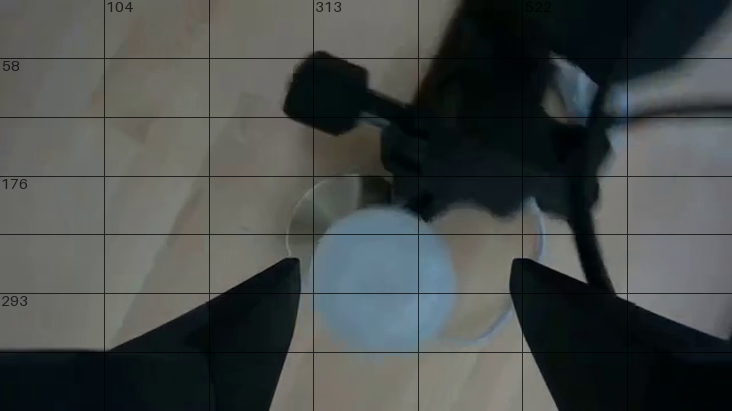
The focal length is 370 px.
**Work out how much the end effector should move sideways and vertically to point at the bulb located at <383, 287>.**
0.5cm to the left; 2.4cm down

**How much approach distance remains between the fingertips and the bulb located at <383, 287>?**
2.9cm

